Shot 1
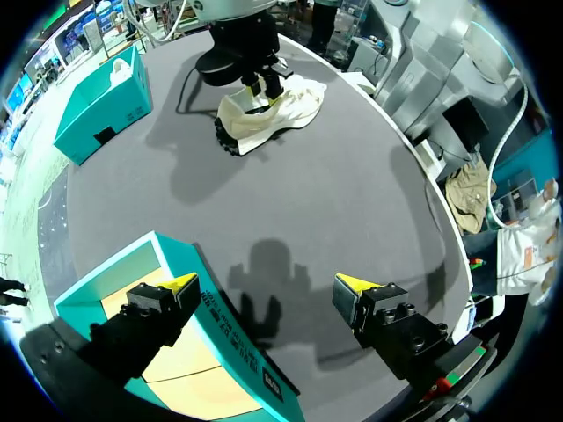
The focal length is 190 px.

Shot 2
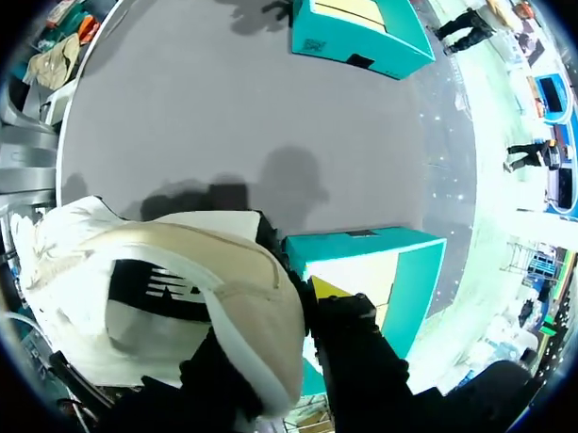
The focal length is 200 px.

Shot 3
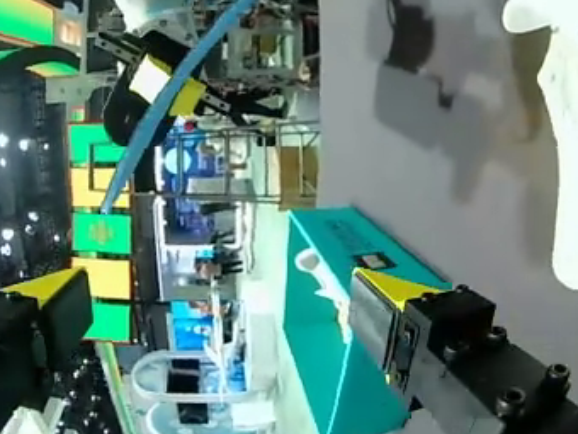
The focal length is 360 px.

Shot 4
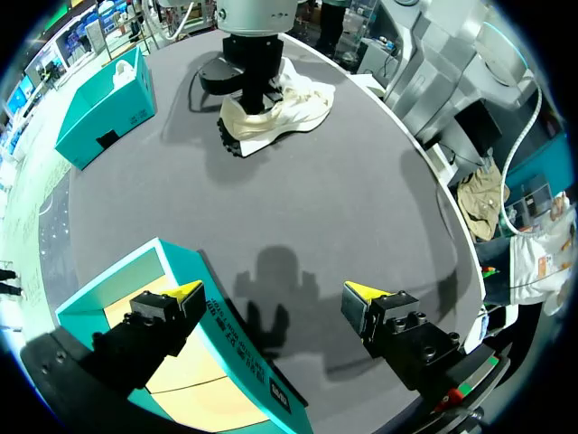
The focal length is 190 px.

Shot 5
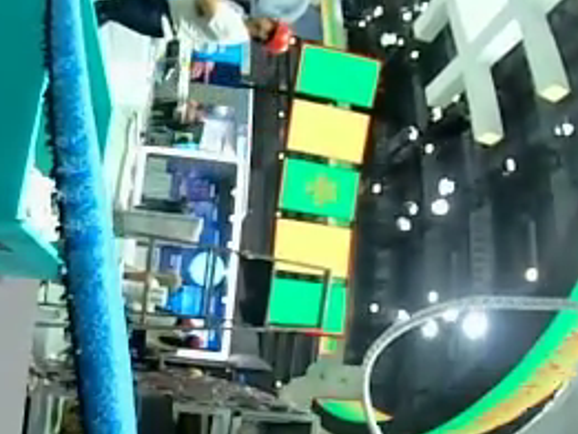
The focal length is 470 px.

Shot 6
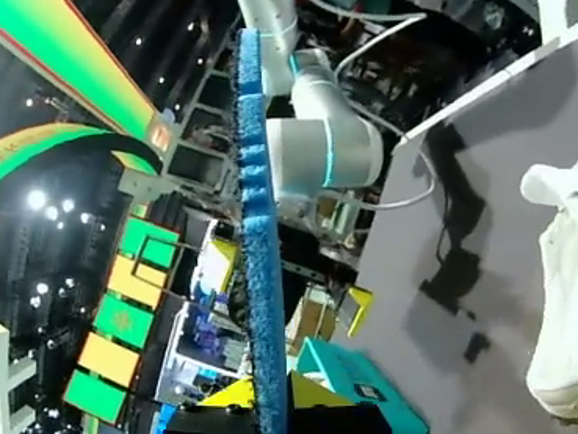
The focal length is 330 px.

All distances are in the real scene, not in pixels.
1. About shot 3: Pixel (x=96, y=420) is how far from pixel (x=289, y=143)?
749.1 cm.
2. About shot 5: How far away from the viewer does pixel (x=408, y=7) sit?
739.3 cm.
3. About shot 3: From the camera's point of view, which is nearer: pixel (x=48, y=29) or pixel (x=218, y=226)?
Pixel (x=48, y=29).
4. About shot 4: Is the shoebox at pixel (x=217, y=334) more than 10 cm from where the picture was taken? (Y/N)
Y.
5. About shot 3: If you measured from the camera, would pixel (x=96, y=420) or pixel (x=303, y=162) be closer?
Pixel (x=303, y=162).
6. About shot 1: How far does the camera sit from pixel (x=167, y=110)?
38.3 cm.
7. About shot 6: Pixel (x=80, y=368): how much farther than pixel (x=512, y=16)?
412.6 cm.
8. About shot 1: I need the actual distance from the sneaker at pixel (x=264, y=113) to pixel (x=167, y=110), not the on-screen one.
29.4 cm.
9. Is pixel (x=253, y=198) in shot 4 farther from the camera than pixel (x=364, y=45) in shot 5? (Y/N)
N.
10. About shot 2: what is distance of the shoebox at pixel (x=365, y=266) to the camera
42.6 cm.
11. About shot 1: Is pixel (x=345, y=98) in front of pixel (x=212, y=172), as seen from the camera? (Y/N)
N.
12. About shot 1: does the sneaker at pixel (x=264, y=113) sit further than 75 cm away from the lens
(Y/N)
N.
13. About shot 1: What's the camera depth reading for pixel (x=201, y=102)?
39.8 cm.
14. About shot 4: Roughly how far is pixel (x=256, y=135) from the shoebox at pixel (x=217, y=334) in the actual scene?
32.3 cm.
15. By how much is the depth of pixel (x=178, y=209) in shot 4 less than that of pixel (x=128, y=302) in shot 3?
605.7 cm.
